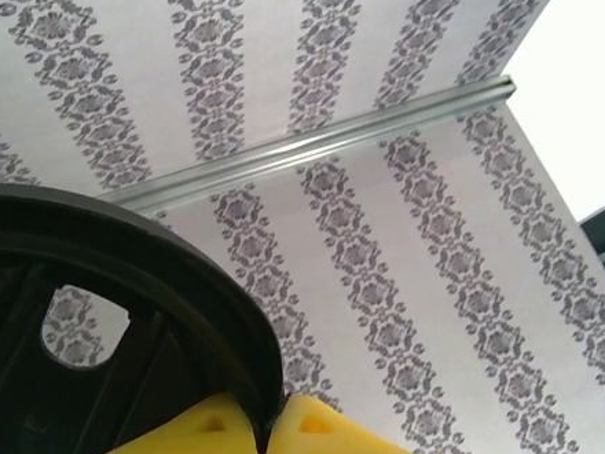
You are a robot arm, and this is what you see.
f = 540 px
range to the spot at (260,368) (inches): 3.4
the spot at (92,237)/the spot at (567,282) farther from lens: spot at (567,282)
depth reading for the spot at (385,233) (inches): 31.7
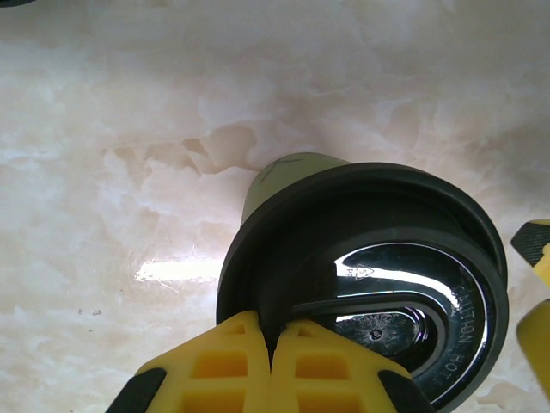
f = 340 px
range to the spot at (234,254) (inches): 3.5
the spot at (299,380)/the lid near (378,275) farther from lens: lid near (378,275)
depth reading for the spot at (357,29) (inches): 7.0
